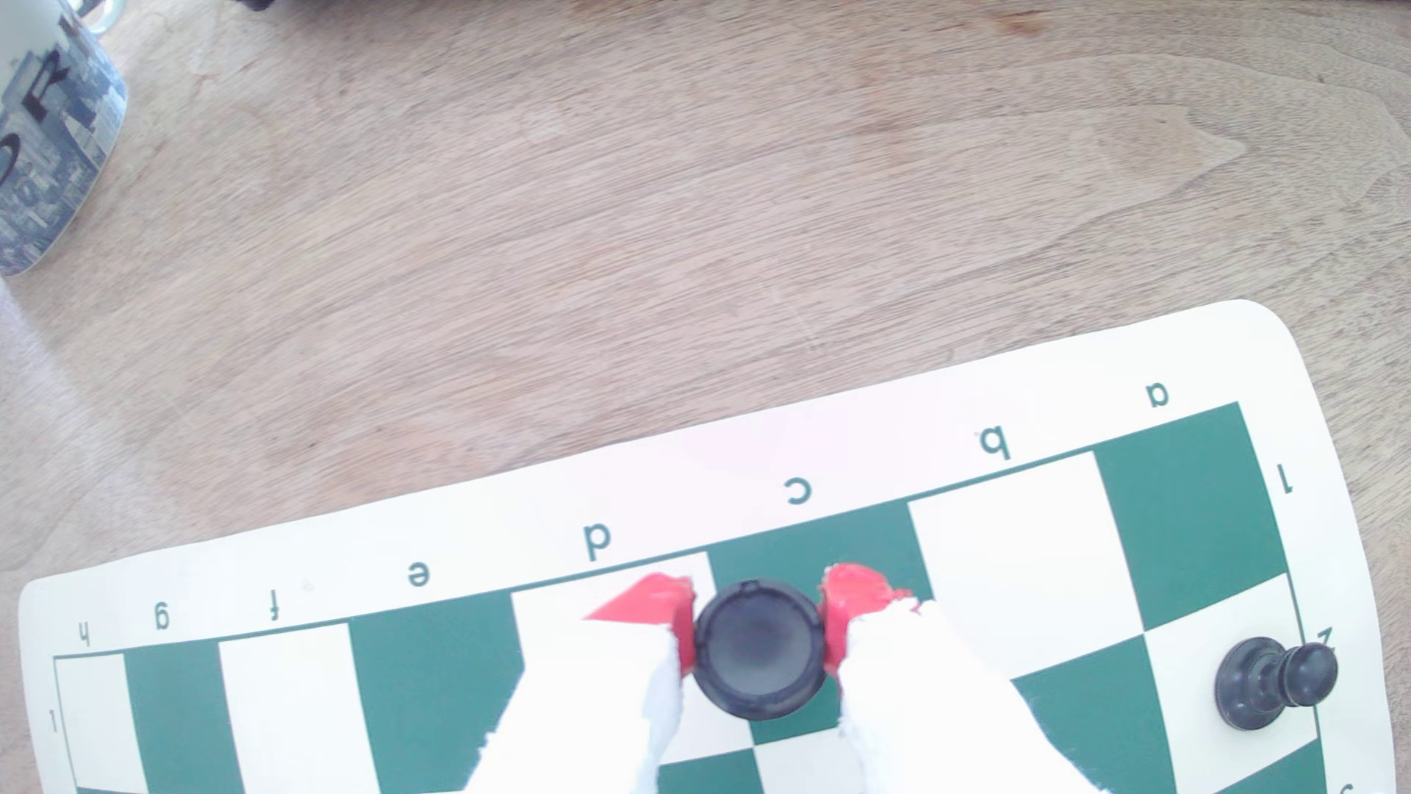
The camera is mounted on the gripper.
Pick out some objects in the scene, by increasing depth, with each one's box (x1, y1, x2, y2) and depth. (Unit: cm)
1. black chess pawn: [1215, 637, 1338, 730]; 13.3 cm
2. green and white chessboard: [21, 302, 1395, 794]; 15.7 cm

